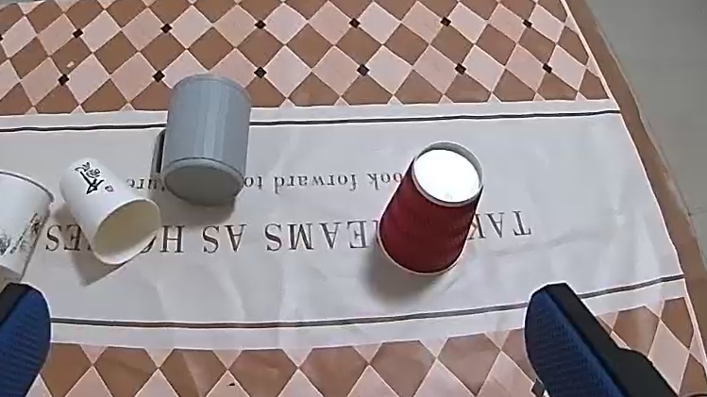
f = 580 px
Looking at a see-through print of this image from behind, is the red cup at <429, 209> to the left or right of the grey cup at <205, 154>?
Left.
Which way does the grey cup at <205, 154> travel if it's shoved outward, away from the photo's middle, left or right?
Left.
